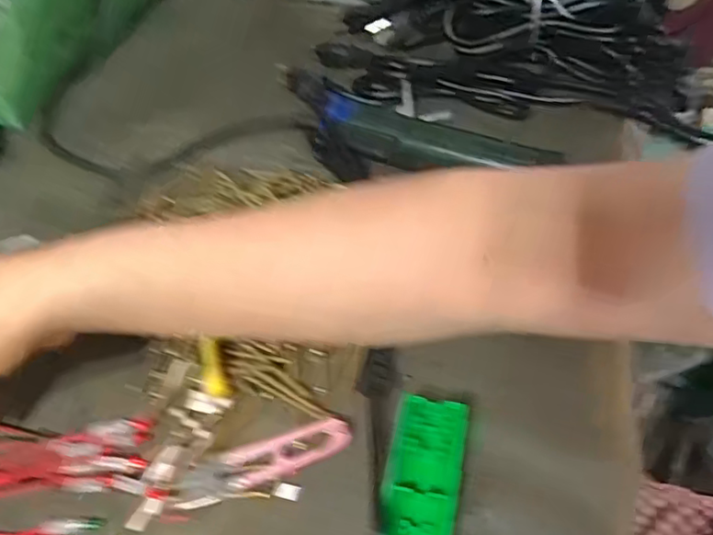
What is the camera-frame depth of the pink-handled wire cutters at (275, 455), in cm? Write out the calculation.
Opposite edges: (178, 493), (351, 431)
True size across the view ≈ 10.3 cm
Apparent size = √((351 − 178)² + (493 − 431)²) = 184 px
Focal length ≈ 600 px
Depth = focal length × true size ÷ apparent size = 600 × 10.3 ÷ 184 = 33.6 cm
